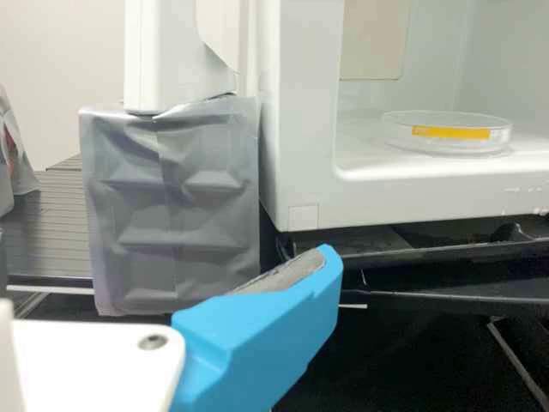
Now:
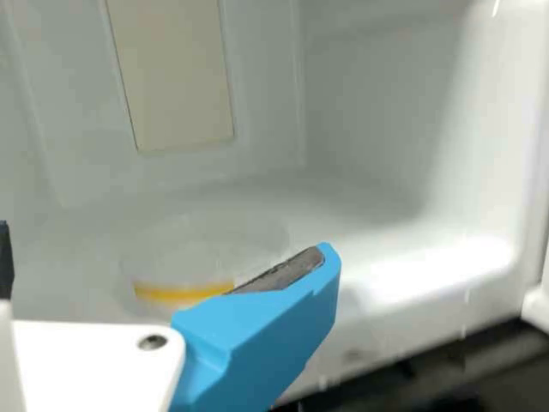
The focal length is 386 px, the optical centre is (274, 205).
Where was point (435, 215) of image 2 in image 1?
out of view
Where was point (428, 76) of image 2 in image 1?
out of view
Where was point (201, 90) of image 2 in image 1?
[387, 32]
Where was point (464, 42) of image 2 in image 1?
out of view
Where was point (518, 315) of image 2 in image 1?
out of view
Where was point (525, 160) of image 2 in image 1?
out of view
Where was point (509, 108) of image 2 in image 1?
out of view
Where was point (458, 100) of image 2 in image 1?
out of view
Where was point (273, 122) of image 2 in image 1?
[435, 67]
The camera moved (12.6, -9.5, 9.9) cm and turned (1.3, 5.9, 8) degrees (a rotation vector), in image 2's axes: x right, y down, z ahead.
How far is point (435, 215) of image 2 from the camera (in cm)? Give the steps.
Match in image 1: out of view, so can't triangulate
Depth by eye: about 27.4 cm
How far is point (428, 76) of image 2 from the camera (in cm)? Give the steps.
Match in image 1: out of view, so can't triangulate
Depth by eye: about 26.4 cm
